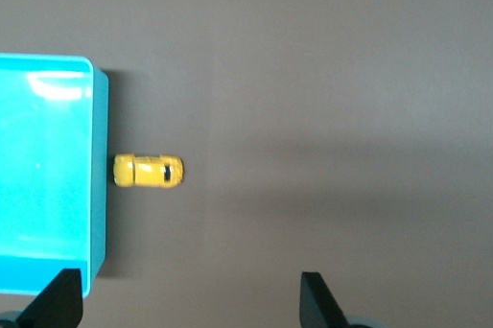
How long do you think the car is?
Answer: 0.106 meters
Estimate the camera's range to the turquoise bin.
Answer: 0.582 meters
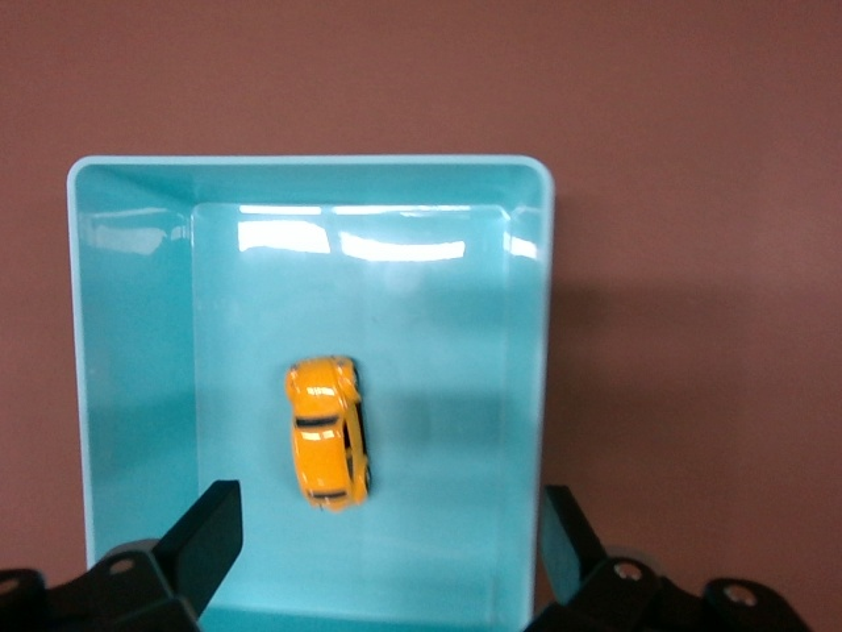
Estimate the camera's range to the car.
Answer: 0.325 meters
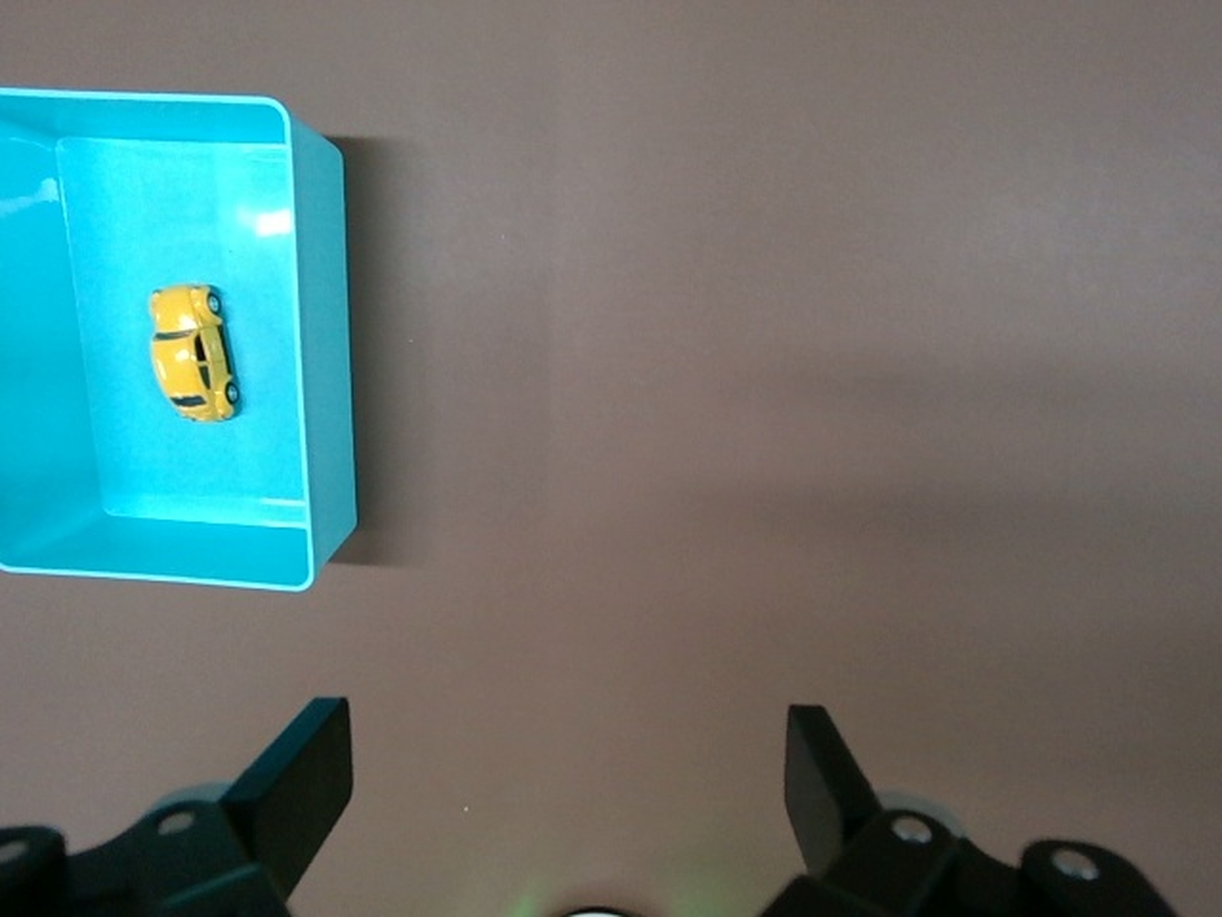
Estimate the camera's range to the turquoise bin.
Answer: 0.562 meters
